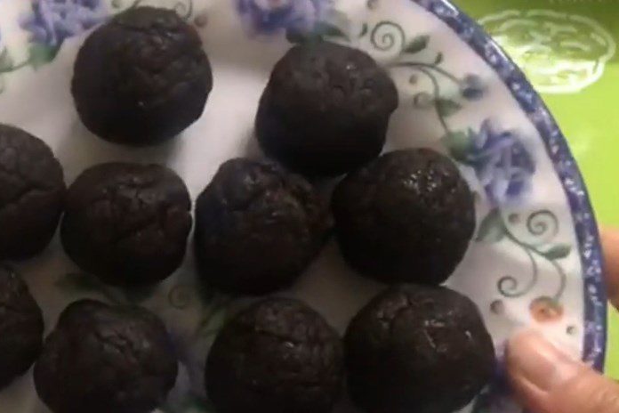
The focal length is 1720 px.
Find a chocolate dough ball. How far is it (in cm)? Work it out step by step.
Pixel: (418, 353)
Opposite edges: (349, 373), (487, 334)
Size in the image = sqrt((487 - 349)**2 + (373 - 334)**2) = 143 px
Actual size ~ 4.0 cm
Depth = focal length * actual size / size in the image = 1720 * 4.0 / 143 = 48.1 cm
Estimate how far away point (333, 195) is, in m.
0.493
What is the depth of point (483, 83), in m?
0.494
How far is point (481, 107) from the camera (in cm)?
49.7
